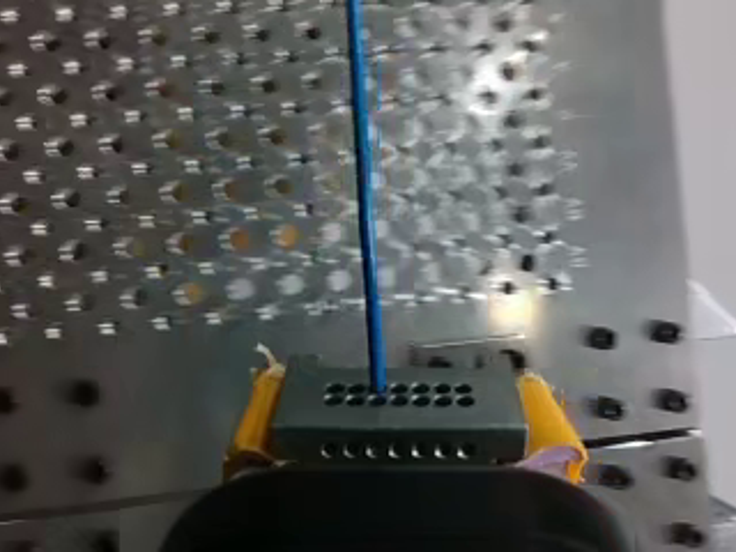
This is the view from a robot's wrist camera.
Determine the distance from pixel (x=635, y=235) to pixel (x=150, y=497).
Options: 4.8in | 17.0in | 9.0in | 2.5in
9.0in

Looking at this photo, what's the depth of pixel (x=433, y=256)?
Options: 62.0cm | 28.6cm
28.6cm

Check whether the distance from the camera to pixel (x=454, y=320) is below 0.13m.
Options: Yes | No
No

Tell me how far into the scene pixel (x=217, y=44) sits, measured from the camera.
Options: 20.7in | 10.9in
10.9in

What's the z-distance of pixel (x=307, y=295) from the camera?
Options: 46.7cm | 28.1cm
28.1cm

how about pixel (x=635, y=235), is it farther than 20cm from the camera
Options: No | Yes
Yes

